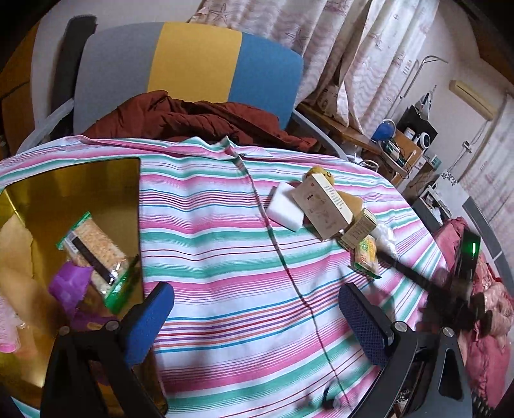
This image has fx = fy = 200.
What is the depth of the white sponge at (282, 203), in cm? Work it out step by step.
Actual span ≈ 5.7 cm
Edges: (271, 197), (303, 214)
Span in pixels = √((303 − 271)² + (214 − 197)²) = 36 px
Depth = focal length × actual span ÷ span in pixels = 200 × 5.7 ÷ 36 = 31.7 cm
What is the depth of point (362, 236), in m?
0.290
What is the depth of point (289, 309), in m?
0.203
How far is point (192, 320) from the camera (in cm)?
16.7
